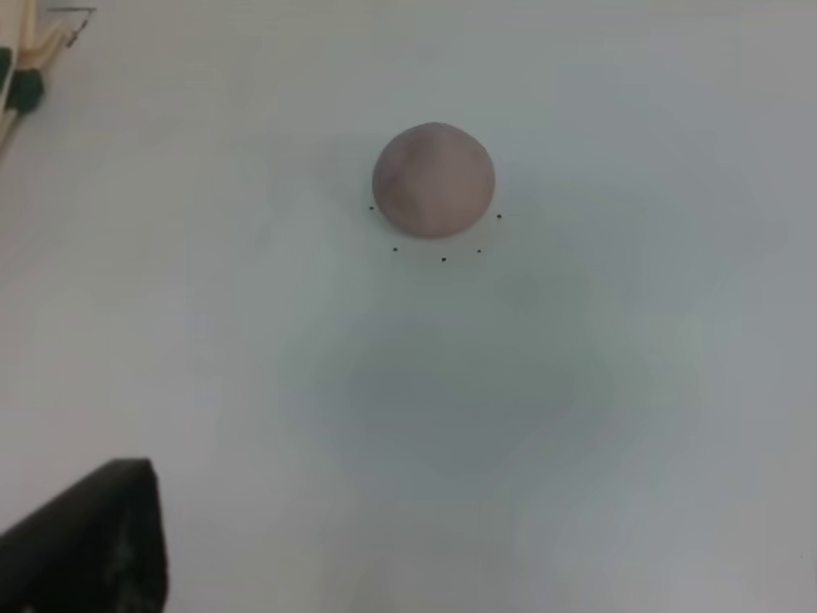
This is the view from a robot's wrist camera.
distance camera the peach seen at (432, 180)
around 47.6 cm
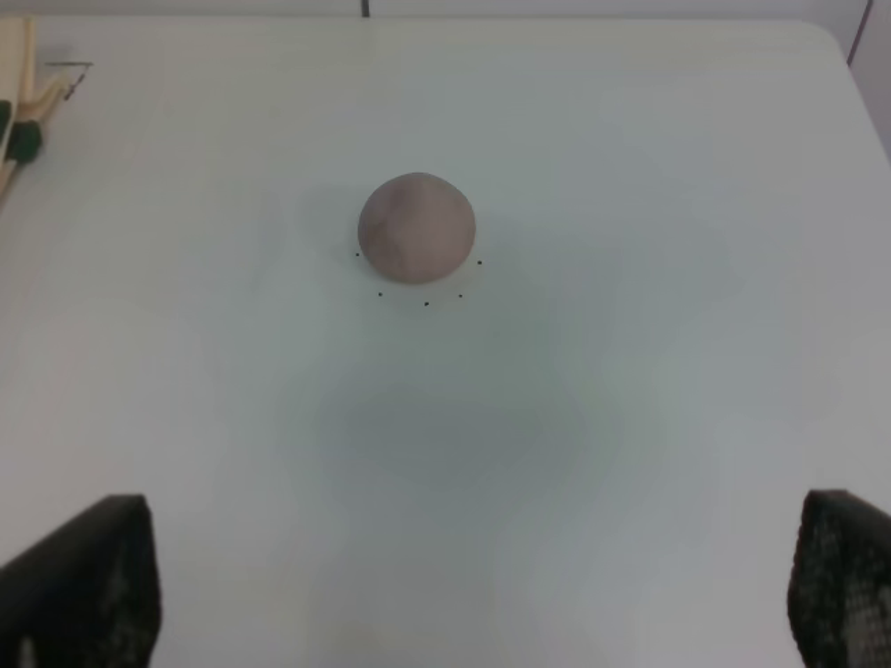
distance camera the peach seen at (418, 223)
around 47.5 cm
